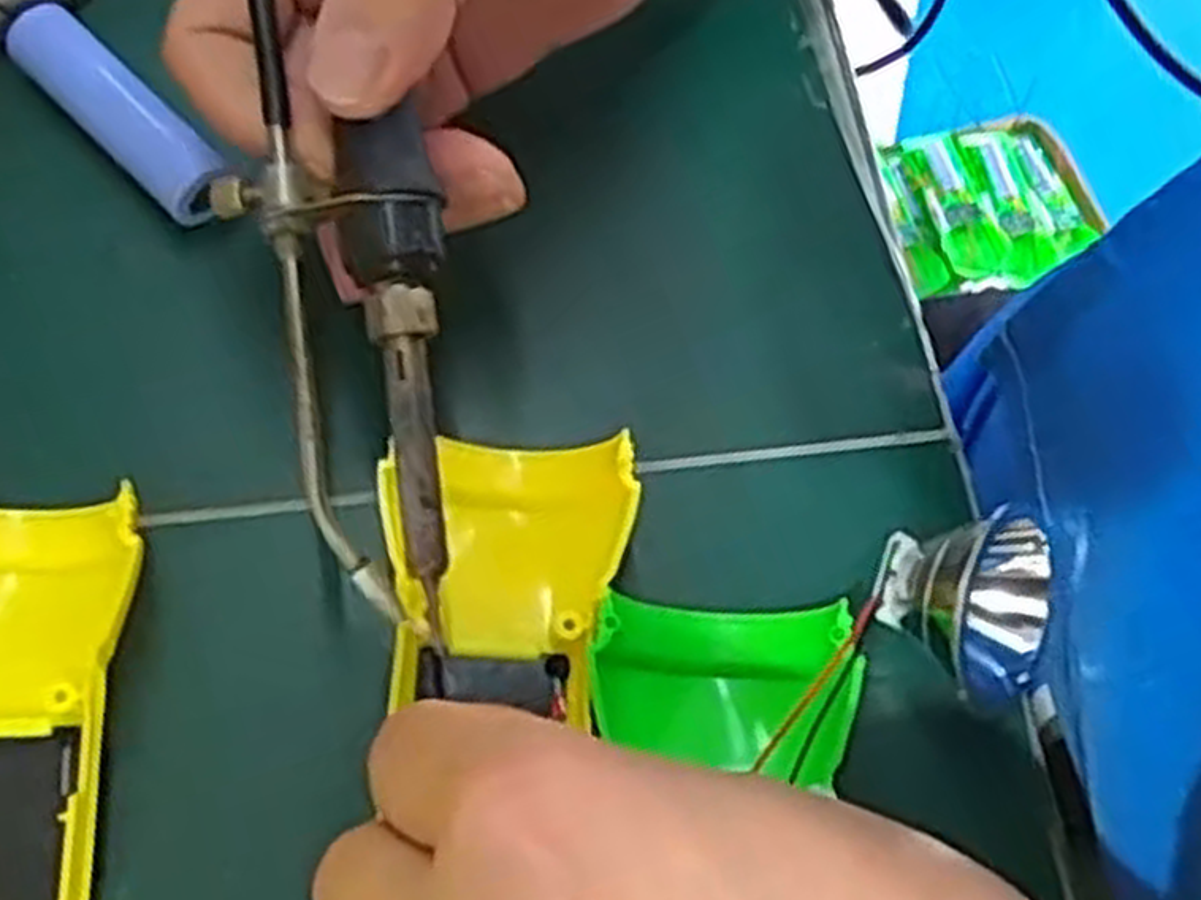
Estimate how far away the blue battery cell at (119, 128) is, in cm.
30.2
